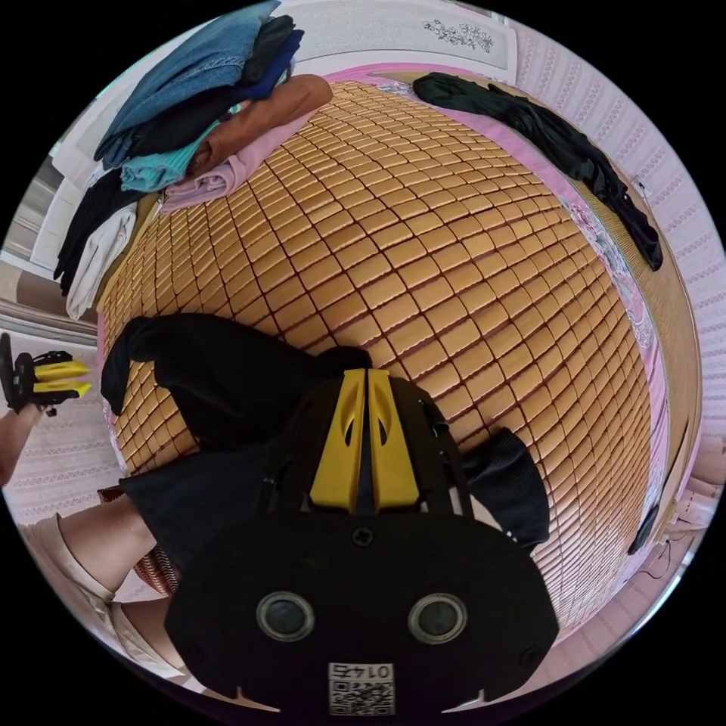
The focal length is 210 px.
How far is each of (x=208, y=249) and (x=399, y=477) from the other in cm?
36.6

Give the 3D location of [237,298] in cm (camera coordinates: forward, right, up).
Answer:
(22.5, -14.8, 8.7)

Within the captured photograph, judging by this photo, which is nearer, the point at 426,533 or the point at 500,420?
the point at 426,533

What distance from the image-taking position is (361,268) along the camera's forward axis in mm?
214

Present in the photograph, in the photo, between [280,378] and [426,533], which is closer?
[426,533]

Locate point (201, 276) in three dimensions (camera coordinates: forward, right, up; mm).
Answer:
(237, -226, 134)

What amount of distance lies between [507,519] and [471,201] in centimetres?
39.3

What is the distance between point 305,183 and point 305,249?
0.432 feet

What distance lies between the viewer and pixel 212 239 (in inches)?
9.42

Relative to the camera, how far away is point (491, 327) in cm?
20.2

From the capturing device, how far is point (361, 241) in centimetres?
21.5

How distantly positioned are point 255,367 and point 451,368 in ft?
0.67

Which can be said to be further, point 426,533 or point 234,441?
point 234,441

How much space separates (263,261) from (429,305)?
0.662ft

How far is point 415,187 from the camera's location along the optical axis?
217mm

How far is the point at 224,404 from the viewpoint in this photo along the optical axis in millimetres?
209

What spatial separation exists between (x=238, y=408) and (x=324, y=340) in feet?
0.40

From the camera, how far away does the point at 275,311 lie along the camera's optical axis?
0.720 ft

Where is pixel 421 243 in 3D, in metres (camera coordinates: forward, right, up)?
(0.211, 0.070, 0.143)

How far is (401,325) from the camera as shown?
21.0 cm

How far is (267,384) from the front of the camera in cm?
20.7
